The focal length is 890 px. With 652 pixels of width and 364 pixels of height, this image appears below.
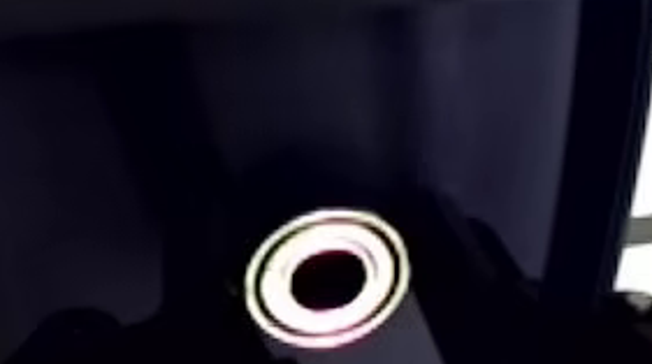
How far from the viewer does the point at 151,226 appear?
17.8 centimetres

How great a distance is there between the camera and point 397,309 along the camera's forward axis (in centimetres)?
20.2

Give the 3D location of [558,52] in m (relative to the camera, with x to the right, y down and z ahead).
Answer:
(0.048, -0.026, 0.177)

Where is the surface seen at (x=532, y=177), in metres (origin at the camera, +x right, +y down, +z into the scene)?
(0.045, -0.001, 0.190)

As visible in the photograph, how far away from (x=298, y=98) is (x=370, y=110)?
15 mm

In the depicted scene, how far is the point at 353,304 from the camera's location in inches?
7.25

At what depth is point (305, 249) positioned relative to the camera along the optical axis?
0.579 feet

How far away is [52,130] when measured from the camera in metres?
0.164

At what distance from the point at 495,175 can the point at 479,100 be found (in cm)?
1.8

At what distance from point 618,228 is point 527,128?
0.029 m

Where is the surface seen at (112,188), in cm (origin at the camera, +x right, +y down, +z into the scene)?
(-4.2, 0.1, 17.2)

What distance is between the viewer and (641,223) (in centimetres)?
21.7

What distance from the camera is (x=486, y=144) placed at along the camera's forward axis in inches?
7.24

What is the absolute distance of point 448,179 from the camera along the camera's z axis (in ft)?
0.610

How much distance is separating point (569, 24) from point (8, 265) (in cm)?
12.5

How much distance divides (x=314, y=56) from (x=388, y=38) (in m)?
0.015

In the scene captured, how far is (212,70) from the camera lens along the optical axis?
0.164 metres

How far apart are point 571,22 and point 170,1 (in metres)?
0.082
